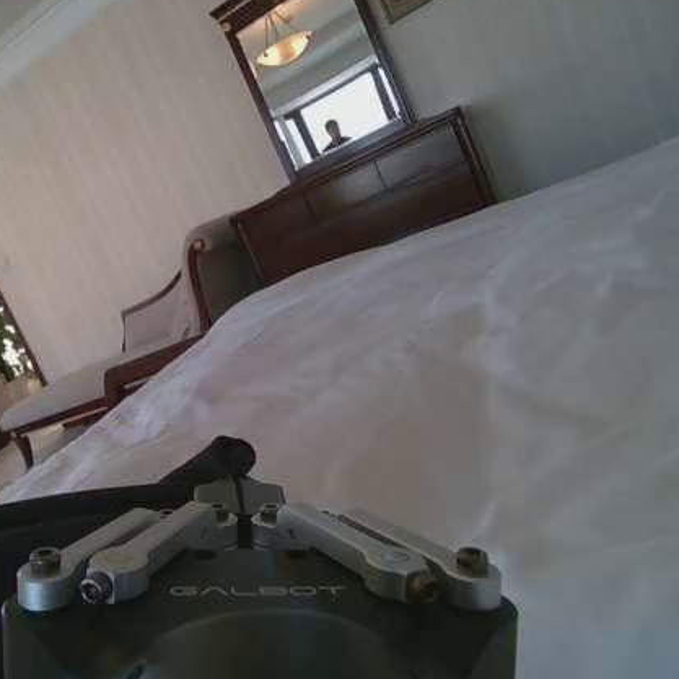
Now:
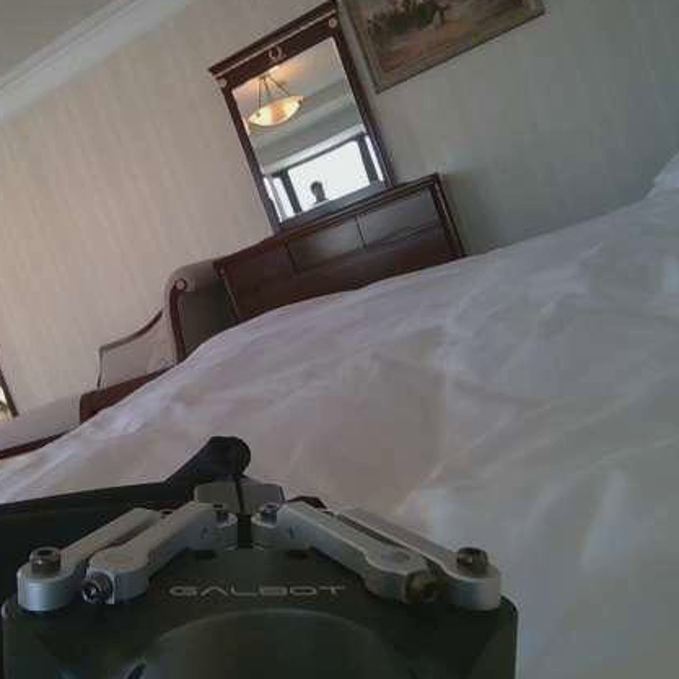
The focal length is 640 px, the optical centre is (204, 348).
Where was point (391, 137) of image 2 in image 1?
[407, 70]
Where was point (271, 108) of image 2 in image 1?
[278, 47]
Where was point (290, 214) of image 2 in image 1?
[306, 158]
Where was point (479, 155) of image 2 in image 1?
[503, 82]
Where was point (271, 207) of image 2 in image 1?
[284, 154]
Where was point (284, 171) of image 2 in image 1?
[296, 112]
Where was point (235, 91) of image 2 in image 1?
[239, 34]
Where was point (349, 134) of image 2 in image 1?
[362, 66]
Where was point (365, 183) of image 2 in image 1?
[382, 120]
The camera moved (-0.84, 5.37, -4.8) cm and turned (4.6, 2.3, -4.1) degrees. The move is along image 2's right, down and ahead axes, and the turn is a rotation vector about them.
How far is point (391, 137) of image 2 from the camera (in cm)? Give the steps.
Same point in image 1: (407, 70)
Lens distortion: small
Without the rotation = (407, 70) rotated by (-4.6, -2.3, 4.1) degrees = (390, 146)
Disparity in y = 146 - 137 = 9 px, too small to triangulate
Depth ≈ 327.3 cm
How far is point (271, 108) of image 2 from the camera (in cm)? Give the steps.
Same point in image 1: (278, 47)
Lens distortion: small
Without the rotation = (278, 47) rotated by (-4.6, -2.3, 4.1) degrees = (269, 114)
Disparity in y = 114 - 108 = 6 px, too small to triangulate
Depth ≈ 343.9 cm
